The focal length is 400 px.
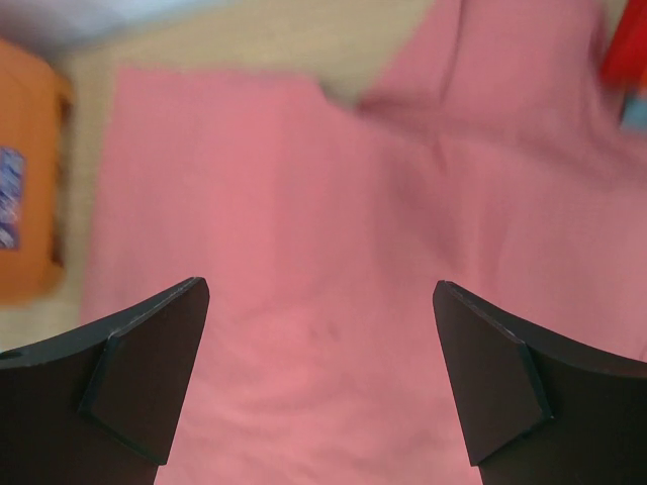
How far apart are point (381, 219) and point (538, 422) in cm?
28.5

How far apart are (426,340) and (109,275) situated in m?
0.404

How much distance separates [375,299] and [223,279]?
17.1 cm

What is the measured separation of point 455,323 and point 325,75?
1.081ft

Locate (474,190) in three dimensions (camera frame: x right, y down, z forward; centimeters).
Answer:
(12.3, -4.2, 32.5)

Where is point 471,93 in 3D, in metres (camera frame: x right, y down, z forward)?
(0.124, -0.125, 0.332)

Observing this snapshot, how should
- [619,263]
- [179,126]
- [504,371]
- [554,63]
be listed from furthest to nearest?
[179,126], [554,63], [619,263], [504,371]

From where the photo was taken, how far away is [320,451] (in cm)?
36.8

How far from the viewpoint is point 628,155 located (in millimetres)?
282

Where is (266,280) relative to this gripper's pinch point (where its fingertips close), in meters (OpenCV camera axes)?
(-0.057, 0.021, 0.255)

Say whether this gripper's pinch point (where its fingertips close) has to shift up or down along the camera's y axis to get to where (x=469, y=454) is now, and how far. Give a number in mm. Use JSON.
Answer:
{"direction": "down", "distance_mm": 44}

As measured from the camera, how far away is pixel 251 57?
43.2cm

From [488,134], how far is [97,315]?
0.505 meters

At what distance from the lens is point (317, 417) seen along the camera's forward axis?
0.371m

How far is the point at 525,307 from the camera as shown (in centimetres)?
30.4

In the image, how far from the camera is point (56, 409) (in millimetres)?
67

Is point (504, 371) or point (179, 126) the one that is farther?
point (179, 126)

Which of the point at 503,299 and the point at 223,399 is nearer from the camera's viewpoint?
the point at 503,299

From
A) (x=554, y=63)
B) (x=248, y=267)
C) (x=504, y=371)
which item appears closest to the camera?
(x=504, y=371)

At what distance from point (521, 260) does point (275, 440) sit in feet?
0.930

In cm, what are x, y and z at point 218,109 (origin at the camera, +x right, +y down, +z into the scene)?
(-12.0, -15.0, 44.6)

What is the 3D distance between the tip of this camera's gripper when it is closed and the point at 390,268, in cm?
21.0

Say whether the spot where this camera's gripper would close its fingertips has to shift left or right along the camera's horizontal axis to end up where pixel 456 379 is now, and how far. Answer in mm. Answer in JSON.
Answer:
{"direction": "right", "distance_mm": 45}

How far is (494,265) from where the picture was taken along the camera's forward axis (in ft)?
1.034

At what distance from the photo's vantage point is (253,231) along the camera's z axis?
41.5 cm

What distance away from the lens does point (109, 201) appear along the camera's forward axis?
1.691ft

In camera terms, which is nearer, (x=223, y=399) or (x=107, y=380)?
(x=107, y=380)
